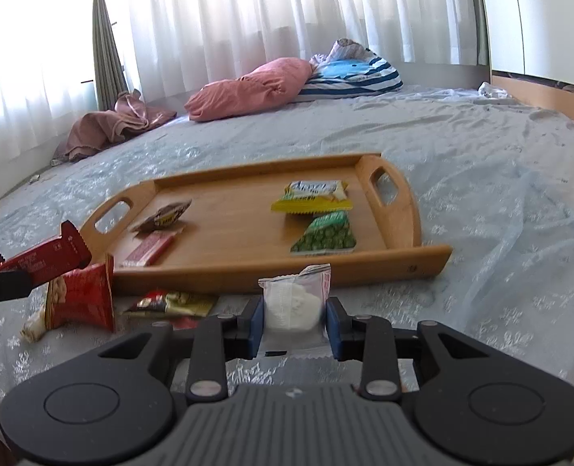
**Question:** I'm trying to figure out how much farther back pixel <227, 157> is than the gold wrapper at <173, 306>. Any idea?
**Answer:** Depth difference is 36.4 cm.

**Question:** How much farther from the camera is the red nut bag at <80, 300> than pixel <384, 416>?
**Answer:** Looks like 14.2 cm.

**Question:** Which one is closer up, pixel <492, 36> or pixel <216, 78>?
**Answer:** Pixel <492, 36> is closer.

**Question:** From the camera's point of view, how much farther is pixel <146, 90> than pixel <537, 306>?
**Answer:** 145.7 cm more distance.

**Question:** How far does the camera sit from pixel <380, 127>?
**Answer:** 62.4 cm or so.

